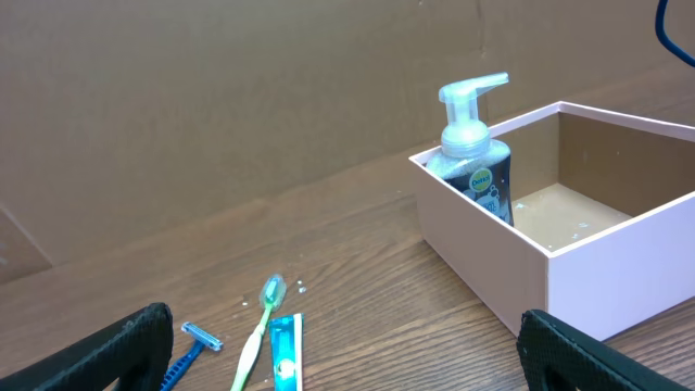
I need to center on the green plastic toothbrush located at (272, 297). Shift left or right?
I'm going with left.

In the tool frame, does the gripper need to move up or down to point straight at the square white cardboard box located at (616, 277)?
Shift down.

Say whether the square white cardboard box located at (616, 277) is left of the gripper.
nope

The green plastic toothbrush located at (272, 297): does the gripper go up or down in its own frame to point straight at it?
It's down in the gripper's frame.

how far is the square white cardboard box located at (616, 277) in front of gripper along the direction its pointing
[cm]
Still 10.4 centimetres.

